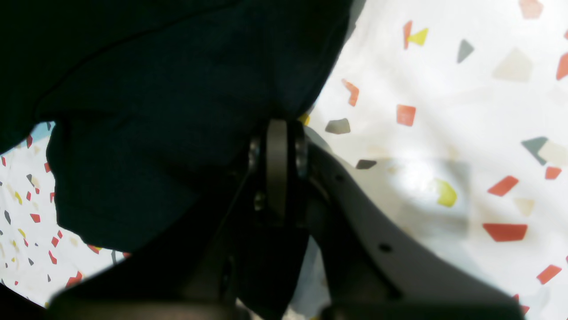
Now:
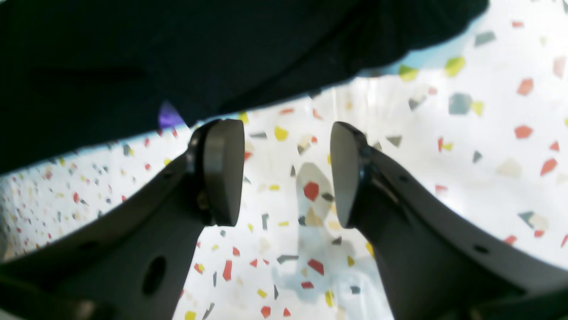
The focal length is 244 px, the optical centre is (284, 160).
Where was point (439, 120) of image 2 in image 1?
out of view
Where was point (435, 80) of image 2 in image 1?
out of view
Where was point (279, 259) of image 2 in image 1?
hidden
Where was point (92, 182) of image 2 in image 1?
out of view
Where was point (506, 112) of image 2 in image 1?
out of view
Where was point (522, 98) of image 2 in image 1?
out of view
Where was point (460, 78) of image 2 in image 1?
out of view
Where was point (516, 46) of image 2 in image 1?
out of view
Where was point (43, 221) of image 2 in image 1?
out of view
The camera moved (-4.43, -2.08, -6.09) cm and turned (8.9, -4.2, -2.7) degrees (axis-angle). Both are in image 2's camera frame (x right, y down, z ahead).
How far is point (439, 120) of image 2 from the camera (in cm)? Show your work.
Same point in image 1: out of view, so can't triangulate
Depth: about 15.4 cm
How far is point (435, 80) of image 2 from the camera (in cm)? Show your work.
Same point in image 1: out of view, so can't triangulate
Depth: about 15.4 cm
